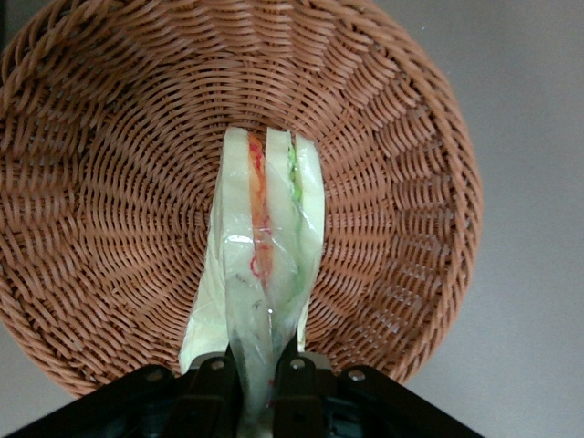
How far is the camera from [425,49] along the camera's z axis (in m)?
0.23

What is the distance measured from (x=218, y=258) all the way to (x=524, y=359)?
11.44 inches

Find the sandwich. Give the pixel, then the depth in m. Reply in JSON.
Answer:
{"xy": [283, 228], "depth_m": 0.162}

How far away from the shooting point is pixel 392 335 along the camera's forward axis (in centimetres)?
23.9

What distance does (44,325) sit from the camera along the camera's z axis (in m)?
0.22

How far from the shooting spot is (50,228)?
0.23 meters

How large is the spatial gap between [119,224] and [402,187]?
0.19 meters

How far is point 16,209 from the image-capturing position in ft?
0.69

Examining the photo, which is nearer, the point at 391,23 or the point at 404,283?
the point at 391,23

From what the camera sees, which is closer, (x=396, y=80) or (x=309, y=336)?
(x=396, y=80)

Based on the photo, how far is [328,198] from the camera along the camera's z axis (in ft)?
0.78

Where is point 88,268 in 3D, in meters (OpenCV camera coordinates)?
(-0.147, 0.032, 0.251)

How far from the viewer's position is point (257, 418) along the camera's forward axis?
0.12m

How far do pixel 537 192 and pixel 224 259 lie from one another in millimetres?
242

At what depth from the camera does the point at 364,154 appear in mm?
235

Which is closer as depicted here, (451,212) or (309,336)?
(451,212)

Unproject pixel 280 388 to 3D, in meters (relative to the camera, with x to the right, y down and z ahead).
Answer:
(-0.004, 0.048, 0.103)

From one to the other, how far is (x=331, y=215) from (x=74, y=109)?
171 millimetres
